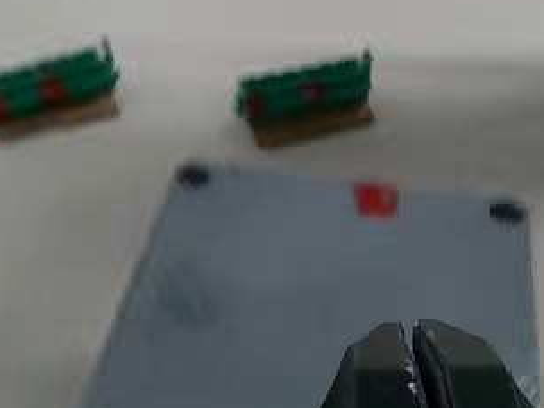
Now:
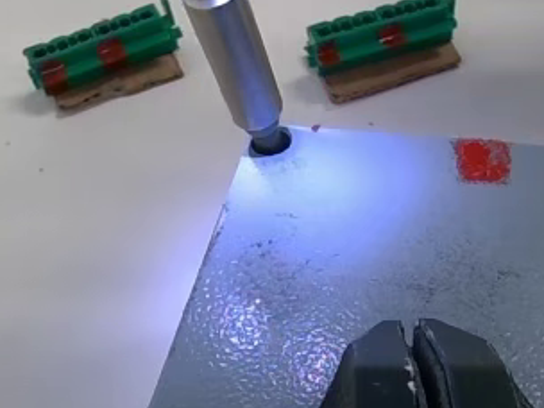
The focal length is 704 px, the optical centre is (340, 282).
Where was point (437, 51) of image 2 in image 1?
[354, 109]
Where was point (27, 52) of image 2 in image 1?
out of view
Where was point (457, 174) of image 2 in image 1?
[354, 210]
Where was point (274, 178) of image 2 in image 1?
[198, 207]
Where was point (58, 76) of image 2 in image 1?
out of view
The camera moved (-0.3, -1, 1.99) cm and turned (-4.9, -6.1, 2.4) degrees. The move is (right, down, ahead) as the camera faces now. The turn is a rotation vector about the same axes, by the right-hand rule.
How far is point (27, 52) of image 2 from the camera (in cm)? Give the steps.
In image 1: out of view, so can't triangulate
Depth by eye ≈ 21.0 cm
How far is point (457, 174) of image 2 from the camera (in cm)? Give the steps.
In image 1: (354, 210)
Lens distortion: small
Without the rotation = (354, 210) rotated by (4.9, 6.1, -2.4) degrees = (426, 146)
Disparity in x = 426 − 457 = -31 px
Pixels from centre = 426 − 340 = 86 px
Depth = (focal length × move right − pixels from centre × move ahead) ÷ disparity = (704 × (-0.3) − 86 × 1.99) ÷ (-31) = (-211.2 − 171.14) ÷ (-31) = -382.34 ÷ (-31) = 12.3 cm
